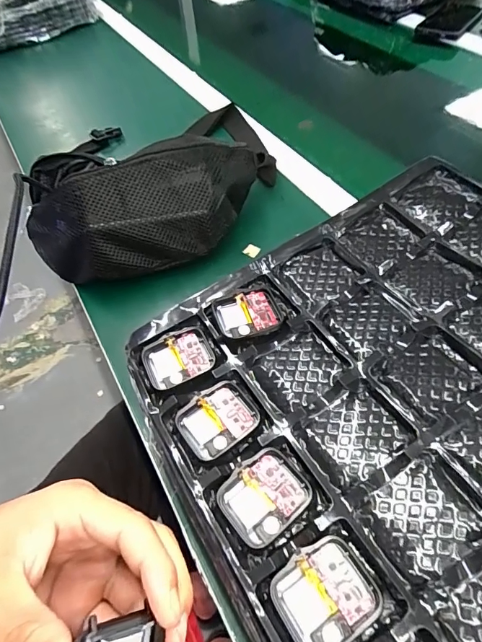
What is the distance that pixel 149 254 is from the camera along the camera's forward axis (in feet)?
1.41

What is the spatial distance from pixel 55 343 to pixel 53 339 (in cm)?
2.6

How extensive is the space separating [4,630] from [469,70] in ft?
3.23

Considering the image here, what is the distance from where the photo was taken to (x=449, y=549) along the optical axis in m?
0.19

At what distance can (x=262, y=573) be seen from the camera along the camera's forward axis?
0.19 metres

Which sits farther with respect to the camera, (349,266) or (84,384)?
(84,384)

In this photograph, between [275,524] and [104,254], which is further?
[104,254]

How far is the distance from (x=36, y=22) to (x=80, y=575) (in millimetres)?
1015

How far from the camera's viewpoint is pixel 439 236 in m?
0.29

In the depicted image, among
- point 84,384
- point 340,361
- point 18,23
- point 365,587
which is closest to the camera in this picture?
point 365,587

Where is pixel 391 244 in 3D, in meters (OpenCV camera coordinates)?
(0.112, -0.057, 0.303)

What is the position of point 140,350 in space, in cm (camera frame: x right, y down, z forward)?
(-6.6, 1.9, 26.7)

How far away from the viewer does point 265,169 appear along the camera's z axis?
0.50 meters

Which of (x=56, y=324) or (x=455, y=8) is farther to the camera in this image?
(x=56, y=324)

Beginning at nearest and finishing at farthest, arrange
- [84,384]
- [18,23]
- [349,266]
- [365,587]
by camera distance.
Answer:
[365,587]
[349,266]
[18,23]
[84,384]

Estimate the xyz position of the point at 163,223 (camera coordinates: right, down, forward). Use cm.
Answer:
(-8.0, -10.0, 41.7)

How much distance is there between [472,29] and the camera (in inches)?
28.81

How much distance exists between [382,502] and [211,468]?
89 millimetres

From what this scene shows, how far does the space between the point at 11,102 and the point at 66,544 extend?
87.9 cm

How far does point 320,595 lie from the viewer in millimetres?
186

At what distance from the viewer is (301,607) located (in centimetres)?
18.3

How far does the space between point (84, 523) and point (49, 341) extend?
1.24m

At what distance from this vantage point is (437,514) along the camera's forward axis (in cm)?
19.6
